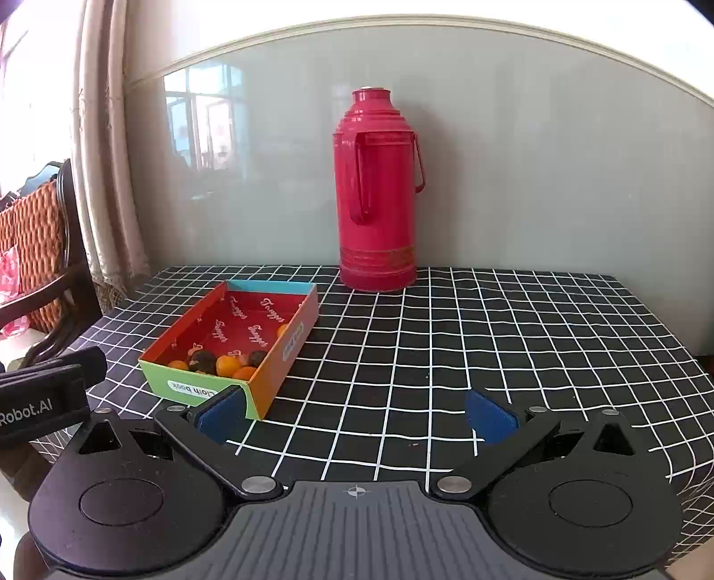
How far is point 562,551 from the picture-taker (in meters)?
0.033

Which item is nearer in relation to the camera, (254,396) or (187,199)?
(254,396)

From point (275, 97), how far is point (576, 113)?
0.646 metres

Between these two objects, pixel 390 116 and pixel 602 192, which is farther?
pixel 602 192

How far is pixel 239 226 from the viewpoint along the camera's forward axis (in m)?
0.748

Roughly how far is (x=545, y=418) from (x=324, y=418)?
0.942 ft

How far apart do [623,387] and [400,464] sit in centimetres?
31.6

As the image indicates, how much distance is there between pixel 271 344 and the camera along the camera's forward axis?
1.515 feet

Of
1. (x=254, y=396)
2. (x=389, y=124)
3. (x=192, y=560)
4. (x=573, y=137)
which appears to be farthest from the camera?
(x=573, y=137)

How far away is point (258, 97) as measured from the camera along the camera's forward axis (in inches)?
23.75

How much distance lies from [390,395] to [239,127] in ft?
2.118

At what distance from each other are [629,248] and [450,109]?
539 mm

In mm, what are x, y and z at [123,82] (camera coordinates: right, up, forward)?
(-601, 582, 555)

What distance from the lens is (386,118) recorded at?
0.478m

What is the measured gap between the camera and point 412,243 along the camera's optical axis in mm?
595

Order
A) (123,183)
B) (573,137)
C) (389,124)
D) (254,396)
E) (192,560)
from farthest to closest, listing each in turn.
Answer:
(123,183) > (573,137) > (389,124) > (254,396) > (192,560)

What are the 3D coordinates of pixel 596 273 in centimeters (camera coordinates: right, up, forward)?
(57.6, 8.1, 64.4)

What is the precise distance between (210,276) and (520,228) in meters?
0.692

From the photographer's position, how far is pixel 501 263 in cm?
68.2

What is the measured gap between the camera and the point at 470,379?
1.246 feet

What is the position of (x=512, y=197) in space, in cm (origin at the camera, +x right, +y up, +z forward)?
(32.8, 23.0, 61.6)

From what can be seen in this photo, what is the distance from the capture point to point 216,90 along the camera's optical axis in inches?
23.73

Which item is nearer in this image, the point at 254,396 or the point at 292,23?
the point at 254,396
